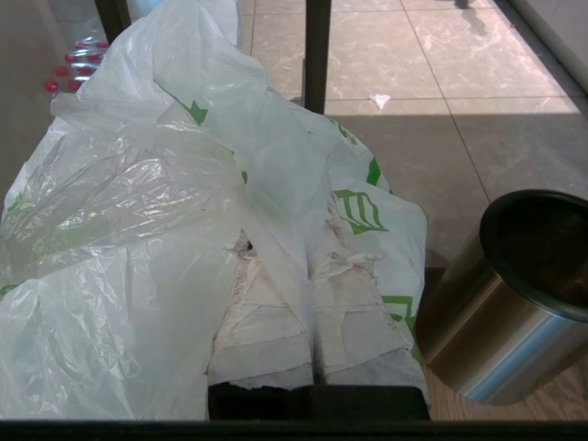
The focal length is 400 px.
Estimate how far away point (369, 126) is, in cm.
117.6
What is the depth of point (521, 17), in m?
1.584
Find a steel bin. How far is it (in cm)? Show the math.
Location: (536, 299)
Endpoints: (480, 221), (576, 360)
Apparent size = sqrt((576 - 480)^2 + (360 - 221)^2) = 169 px
Real size: about 22.4 cm
Depth = focal length * real size / apparent size = 400 * 22.4 / 169 = 53.0 cm
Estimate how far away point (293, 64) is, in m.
1.403
